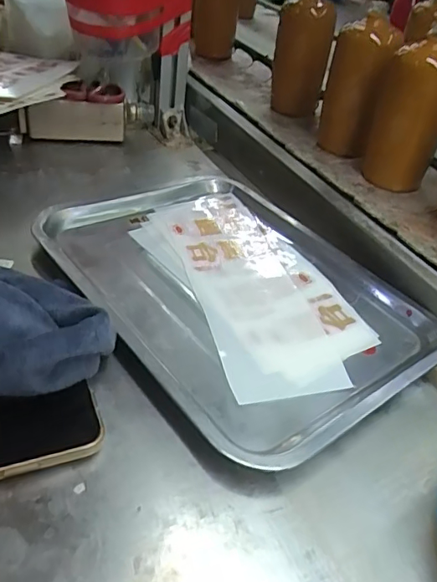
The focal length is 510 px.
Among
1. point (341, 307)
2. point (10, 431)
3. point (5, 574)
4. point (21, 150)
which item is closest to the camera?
point (5, 574)

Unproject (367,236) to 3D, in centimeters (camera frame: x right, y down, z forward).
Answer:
(15.6, -5.7, 52.9)

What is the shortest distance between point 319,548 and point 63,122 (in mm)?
574

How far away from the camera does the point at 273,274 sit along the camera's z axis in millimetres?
515

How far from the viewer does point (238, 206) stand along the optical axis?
615mm

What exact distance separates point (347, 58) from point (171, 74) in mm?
258

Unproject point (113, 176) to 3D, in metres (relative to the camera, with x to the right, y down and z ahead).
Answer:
(-0.132, -0.144, 0.640)

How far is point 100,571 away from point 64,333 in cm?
14.1

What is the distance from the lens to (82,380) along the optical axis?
35.8 cm

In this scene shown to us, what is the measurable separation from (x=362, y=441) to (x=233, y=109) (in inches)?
23.78

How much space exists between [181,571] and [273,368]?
6.64 inches

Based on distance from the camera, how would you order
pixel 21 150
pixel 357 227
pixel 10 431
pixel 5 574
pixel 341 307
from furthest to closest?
pixel 21 150, pixel 357 227, pixel 341 307, pixel 10 431, pixel 5 574

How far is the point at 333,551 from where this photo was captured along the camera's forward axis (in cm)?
31.0

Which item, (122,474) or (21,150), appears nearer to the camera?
(122,474)

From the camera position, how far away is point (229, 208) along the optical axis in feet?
2.01

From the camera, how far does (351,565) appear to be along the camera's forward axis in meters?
0.30

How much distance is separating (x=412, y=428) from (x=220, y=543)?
0.18m

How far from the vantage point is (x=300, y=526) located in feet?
1.05

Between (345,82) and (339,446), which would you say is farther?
(345,82)

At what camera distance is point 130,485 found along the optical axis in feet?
1.06

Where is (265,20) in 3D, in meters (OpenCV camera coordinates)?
(0.143, -0.819, 1.519)

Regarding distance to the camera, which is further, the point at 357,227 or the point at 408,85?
the point at 408,85

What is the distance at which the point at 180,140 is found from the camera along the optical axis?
0.78 m
